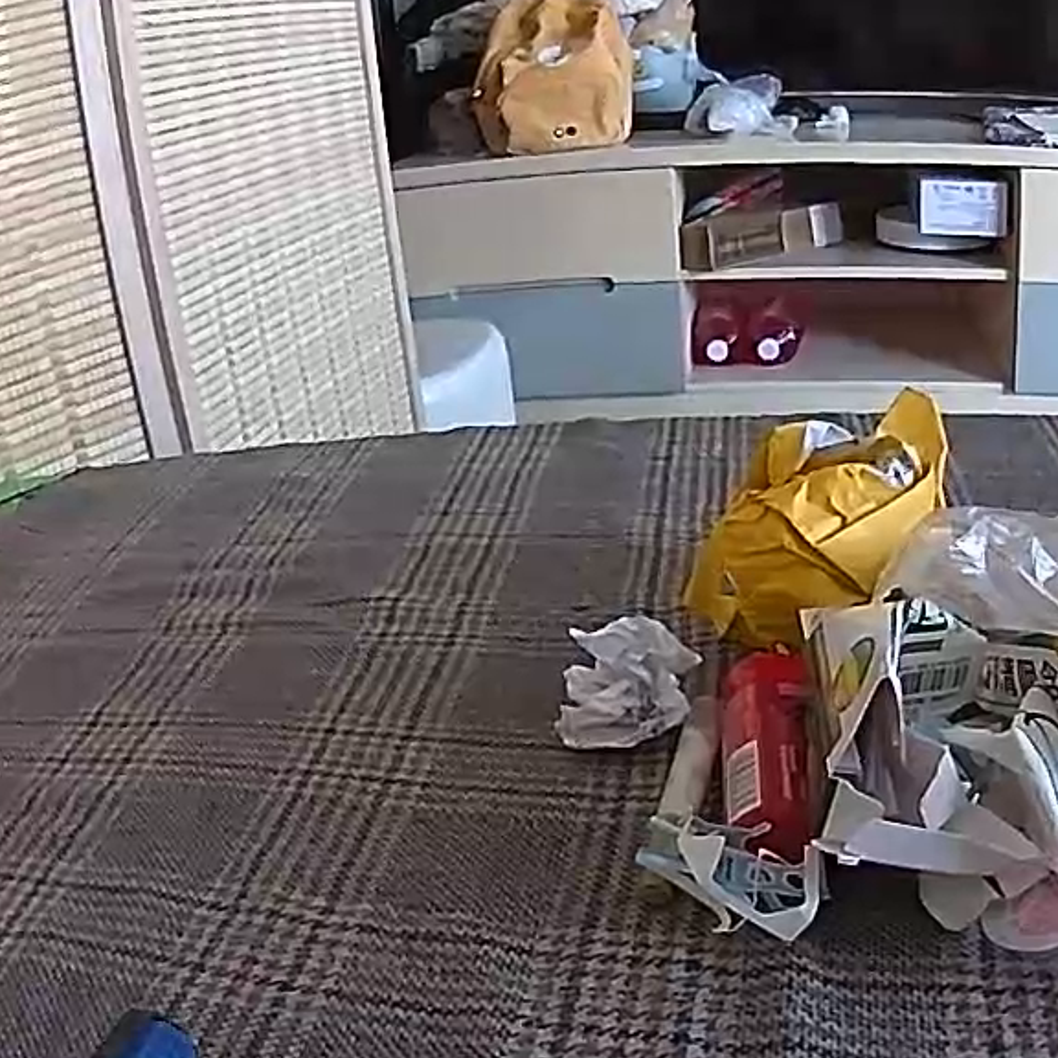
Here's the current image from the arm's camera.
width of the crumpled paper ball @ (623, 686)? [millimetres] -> roughly 46 mm
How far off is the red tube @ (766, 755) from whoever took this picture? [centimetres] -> roughly 36.3 cm
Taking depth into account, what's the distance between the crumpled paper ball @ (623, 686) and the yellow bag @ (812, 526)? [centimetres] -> roughly 9.0 cm
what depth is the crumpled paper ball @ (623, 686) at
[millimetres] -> roughly 406 mm
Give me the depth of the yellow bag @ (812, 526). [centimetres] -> roughly 40.7 cm
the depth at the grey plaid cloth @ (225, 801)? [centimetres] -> roughly 40.4 cm
